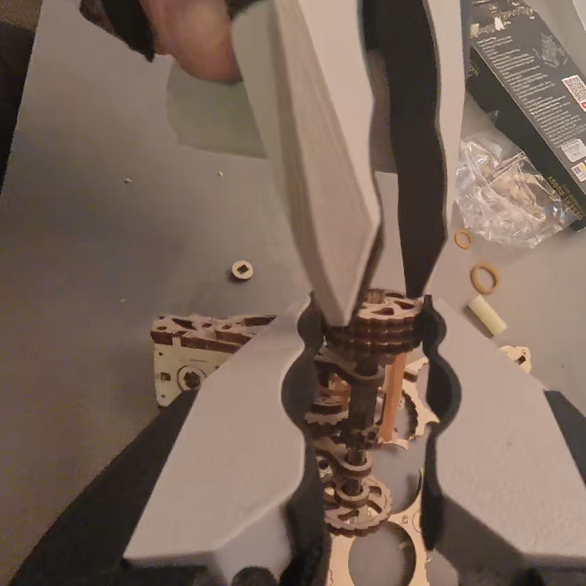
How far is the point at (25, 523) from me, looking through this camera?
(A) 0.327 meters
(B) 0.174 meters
B
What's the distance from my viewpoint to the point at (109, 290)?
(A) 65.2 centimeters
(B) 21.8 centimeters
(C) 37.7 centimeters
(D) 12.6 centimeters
B
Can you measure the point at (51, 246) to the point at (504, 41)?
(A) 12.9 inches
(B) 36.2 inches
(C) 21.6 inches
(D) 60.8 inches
A
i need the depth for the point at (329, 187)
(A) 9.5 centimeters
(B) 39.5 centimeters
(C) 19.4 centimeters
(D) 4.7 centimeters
A
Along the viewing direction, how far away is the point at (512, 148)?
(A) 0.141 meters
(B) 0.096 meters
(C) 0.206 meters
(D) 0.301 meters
D
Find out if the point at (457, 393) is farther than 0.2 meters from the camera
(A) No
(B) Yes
A
